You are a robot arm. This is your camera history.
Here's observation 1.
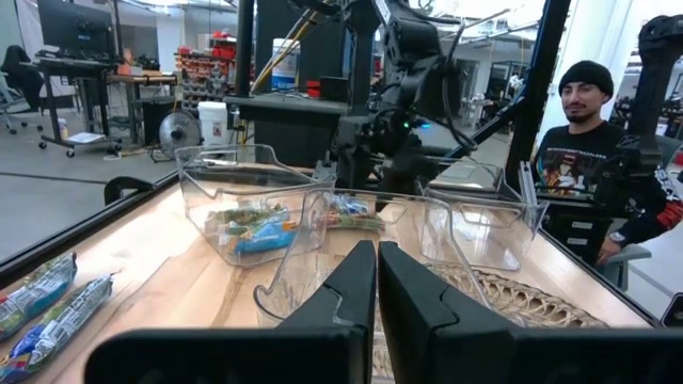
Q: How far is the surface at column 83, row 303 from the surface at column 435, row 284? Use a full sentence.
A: The 3D distance between the surface at column 83, row 303 and the surface at column 435, row 284 comes to 37.0 cm.
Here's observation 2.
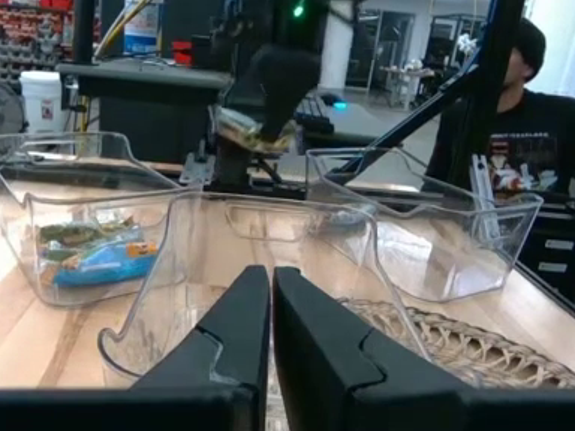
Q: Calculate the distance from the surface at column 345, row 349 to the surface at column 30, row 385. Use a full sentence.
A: The surface at column 345, row 349 and the surface at column 30, row 385 are 34.2 cm apart.
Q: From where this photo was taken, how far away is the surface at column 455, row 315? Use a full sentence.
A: The image puts the surface at column 455, row 315 at a depth of 56.3 cm.
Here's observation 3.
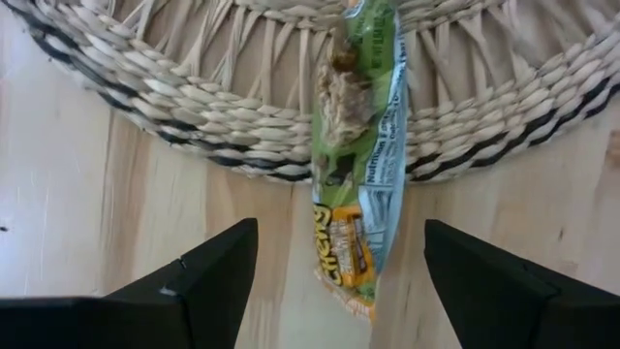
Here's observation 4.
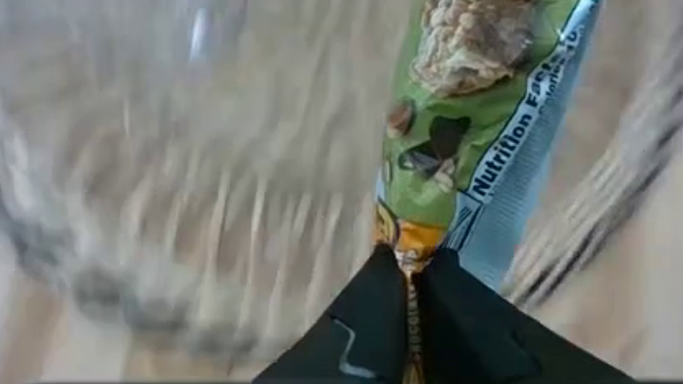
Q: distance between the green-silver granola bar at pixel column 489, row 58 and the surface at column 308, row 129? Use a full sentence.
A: In the real scene, the green-silver granola bar at pixel column 489, row 58 and the surface at column 308, row 129 are separated by 12.7 cm, point to point.
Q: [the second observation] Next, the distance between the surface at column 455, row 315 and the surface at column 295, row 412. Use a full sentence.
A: The segment joining the surface at column 455, row 315 and the surface at column 295, row 412 has a length of 51.7 cm.
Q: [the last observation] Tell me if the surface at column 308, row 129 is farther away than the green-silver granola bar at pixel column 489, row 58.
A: yes
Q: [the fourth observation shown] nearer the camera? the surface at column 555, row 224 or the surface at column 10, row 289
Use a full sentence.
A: Checking the surface at column 555, row 224 against the surface at column 10, row 289, the one with less depth is the surface at column 10, row 289.
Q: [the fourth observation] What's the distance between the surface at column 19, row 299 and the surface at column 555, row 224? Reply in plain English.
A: Straight-line distance, the surface at column 19, row 299 to the surface at column 555, row 224: 21.2 cm.
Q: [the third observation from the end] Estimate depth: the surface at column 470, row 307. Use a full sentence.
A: In camera coordinates, the surface at column 470, row 307 has a depth of 58.3 cm.
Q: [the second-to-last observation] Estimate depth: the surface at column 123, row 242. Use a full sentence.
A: The camera sees the surface at column 123, row 242 at a depth of 13.9 cm.
